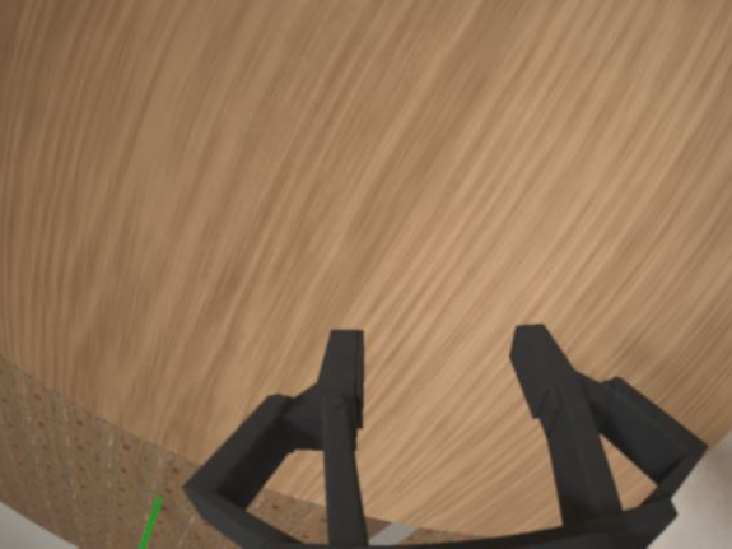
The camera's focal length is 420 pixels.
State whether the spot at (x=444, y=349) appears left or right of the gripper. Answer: Right
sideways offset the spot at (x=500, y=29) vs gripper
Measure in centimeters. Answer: 4.2 centimeters to the right
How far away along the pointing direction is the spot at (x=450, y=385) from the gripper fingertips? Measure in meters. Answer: 0.104 meters
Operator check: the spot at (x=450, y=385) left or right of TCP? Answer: Right
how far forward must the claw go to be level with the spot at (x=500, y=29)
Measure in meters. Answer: 0.104 meters
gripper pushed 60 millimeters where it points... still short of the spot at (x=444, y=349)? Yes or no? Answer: Yes
